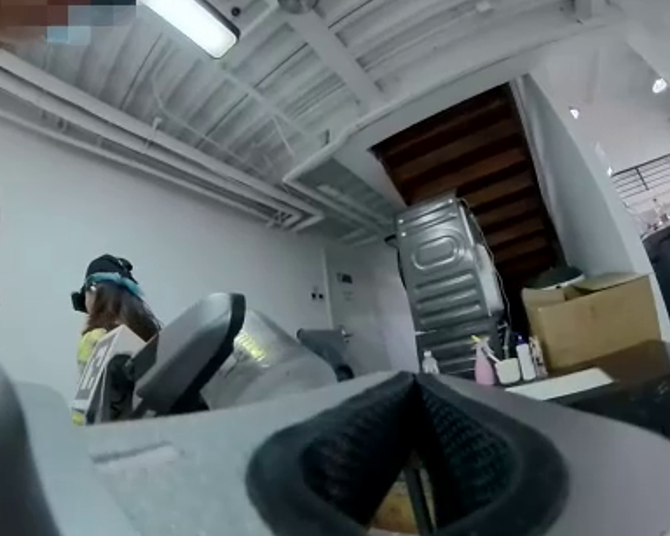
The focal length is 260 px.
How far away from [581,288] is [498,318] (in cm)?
49.5

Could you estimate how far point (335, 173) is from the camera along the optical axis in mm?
2659

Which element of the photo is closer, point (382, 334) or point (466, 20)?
point (466, 20)

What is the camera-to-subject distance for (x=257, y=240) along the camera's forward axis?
9.078 ft

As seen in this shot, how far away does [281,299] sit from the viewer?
276.2cm

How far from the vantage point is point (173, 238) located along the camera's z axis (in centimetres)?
213.2

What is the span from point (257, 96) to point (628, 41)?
2.714 meters

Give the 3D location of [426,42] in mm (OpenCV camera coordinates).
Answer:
(519, -1533, 1345)

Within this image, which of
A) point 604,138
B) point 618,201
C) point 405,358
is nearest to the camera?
point 618,201

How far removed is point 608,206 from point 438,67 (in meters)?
1.439

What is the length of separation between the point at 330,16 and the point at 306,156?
4.080ft

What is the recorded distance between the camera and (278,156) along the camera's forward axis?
7.975 ft

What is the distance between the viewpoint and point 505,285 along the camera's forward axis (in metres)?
2.713

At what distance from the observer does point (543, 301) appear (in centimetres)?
121.6

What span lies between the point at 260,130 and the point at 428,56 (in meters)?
1.464

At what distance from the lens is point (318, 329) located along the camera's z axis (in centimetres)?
298.1

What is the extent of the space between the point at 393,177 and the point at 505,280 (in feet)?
6.065

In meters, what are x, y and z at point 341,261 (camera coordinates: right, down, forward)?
(0.078, -0.093, 3.648)

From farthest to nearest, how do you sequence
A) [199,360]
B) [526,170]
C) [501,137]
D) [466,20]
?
[526,170] > [501,137] > [466,20] > [199,360]

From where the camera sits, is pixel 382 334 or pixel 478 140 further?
pixel 382 334

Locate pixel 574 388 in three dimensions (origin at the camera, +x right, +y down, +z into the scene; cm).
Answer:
(69.4, 40.2, 55.3)

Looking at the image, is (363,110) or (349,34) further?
(363,110)

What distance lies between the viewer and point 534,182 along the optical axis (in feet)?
6.097
